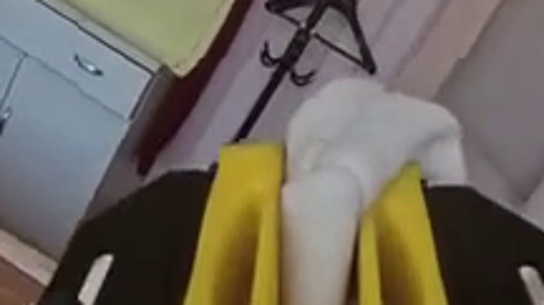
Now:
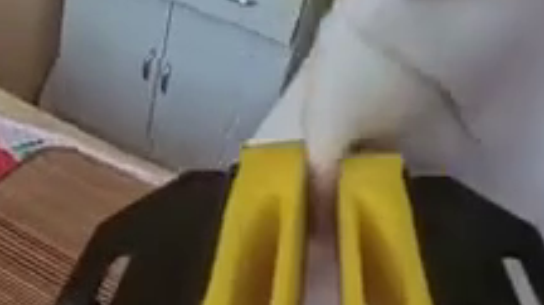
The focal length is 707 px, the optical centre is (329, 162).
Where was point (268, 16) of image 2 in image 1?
[111, 88]
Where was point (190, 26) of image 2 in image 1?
[36, 80]
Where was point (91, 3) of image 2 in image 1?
out of view
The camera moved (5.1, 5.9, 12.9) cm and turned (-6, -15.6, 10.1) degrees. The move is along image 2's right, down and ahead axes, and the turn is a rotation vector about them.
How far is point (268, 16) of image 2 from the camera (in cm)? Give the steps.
Match in image 1: (111, 88)
Lens distortion: too large to triangulate
Estimated depth ≈ 226.4 cm
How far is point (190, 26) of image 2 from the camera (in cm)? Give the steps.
Match in image 1: (36, 80)
Lens distortion: too large to triangulate
Estimated depth ≈ 236.0 cm
